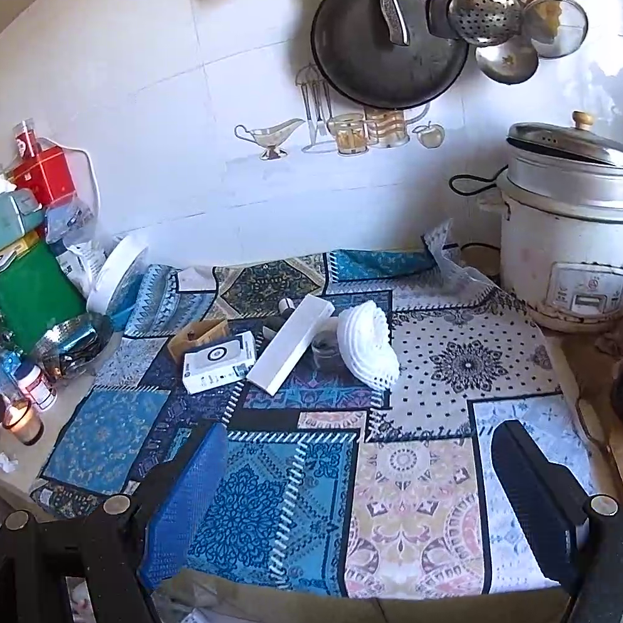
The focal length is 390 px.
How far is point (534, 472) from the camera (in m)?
0.081
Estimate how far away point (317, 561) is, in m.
0.320
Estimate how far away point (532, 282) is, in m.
0.499
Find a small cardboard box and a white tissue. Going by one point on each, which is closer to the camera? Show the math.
Small cardboard box: at (198, 333), depth ~ 63.6 cm
White tissue: at (362, 328), depth ~ 46.2 cm
Compare the depths: 46.2 < 63.6
Closer: white tissue
